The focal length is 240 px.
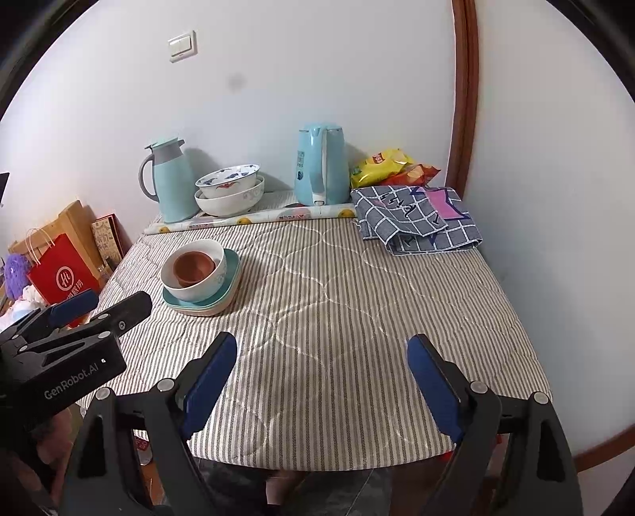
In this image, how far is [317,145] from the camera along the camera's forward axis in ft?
1.519

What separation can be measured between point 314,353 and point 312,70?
0.670 m

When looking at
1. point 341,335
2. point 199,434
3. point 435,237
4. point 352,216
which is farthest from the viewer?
point 352,216

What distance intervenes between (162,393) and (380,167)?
0.642 metres

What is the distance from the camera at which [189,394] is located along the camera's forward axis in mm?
70

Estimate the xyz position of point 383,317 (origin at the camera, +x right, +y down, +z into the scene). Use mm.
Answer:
(94, 73, 363)

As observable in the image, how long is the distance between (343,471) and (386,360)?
0.525ft

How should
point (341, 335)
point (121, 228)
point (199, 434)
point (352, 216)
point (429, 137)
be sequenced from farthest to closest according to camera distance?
point (121, 228), point (429, 137), point (352, 216), point (341, 335), point (199, 434)

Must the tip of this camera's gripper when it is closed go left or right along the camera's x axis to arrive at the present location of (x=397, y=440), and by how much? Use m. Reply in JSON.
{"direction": "right", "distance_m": 0.087}

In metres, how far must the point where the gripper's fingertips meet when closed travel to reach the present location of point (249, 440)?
0.215

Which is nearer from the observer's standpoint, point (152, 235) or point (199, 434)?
point (199, 434)

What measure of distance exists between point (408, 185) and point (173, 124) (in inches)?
27.67

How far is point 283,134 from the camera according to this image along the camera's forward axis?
24.00 inches

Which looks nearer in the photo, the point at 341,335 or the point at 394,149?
the point at 341,335

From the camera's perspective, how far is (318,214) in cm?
55.8

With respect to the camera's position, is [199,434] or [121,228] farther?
[121,228]

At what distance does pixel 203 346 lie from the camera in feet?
1.077

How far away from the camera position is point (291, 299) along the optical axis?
15.62 inches

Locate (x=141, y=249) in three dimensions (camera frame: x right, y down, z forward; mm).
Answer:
(-496, -57, 530)

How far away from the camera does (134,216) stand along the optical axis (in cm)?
72.1

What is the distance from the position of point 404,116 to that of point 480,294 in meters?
0.532

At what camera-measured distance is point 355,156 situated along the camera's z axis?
662 millimetres

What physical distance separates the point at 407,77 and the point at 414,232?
471mm

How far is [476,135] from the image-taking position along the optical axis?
53.2 centimetres

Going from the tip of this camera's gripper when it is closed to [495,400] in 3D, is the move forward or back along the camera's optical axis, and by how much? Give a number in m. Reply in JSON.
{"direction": "back", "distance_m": 0.066}

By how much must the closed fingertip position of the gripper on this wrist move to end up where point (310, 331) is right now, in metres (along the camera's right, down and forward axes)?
(-0.020, 0.052, 0.219)

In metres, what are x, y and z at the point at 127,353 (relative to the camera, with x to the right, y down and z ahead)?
(-0.341, 0.145, 0.305)
